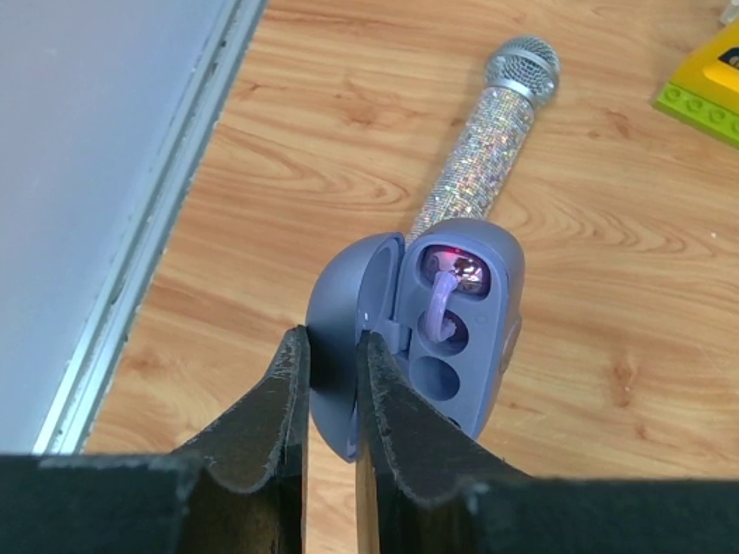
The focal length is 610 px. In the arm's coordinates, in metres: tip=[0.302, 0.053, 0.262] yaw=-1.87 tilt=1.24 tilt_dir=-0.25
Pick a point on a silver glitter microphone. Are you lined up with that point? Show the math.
Silver glitter microphone: pixel (523, 63)
Spot straight below the gripper: (393, 437)
Error right in the image ~ 0.093 m
Error up in the image ~ 0.233 m
Image right, in the arm's axes = (cos(yaw), sin(yaw)) = (cos(-1.87), sin(-1.87)) = (-0.295, -0.956)
Image up, in the arm's axes = (-sin(yaw), cos(yaw)) = (0.956, -0.295)
Move = error right * image right + error up * image up = 0.093 * (-0.295, -0.956) + 0.233 * (0.956, -0.295) = (0.195, -0.158) m
New position = tip + move = (0.302, 0.053) + (0.195, -0.158) = (0.497, -0.105) m
Length of the move = sqrt(0.195**2 + (-0.158)**2) = 0.251 m
Lined up (within 0.02 m)? 0.251 >= 0.02, so no
